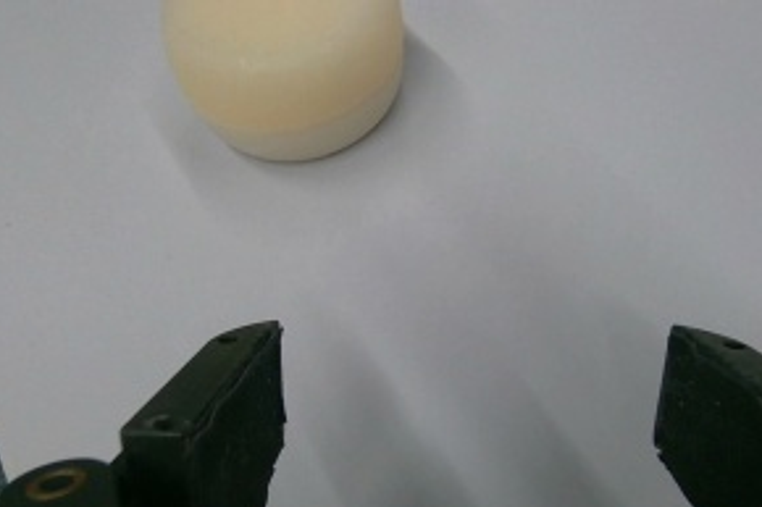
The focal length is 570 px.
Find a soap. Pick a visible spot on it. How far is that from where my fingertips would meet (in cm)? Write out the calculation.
Where the fingertips would meet: at (459, 348), depth ≈ 11.2 cm
Soap: at (285, 64), depth ≈ 14.1 cm
Forward = object depth − fingertip depth = 14.1 − 11.2 = 2.9 cm
Right of the fingertips ≈ -4.1 cm
Down from the fingertips ≈ -6.9 cm
Distance = √(forward² + right² + down²) = √(2.9² + (-4.1)² + (-6.9)²) = 8.5 cm
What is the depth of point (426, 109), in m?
0.171
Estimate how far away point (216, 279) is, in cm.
15.1
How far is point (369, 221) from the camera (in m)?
0.155
